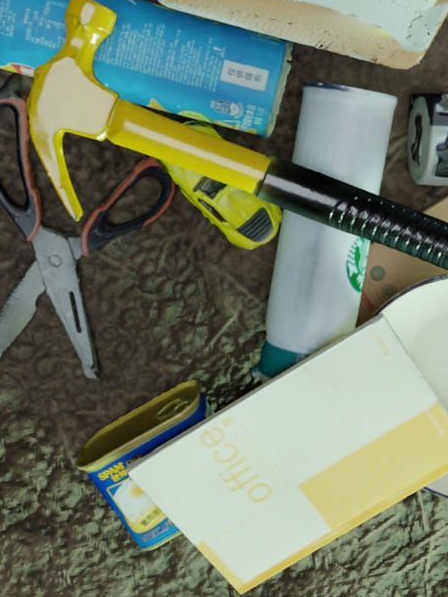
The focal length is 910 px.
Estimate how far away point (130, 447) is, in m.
0.643
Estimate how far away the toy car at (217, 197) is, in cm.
64.1
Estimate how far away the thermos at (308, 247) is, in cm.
64.2
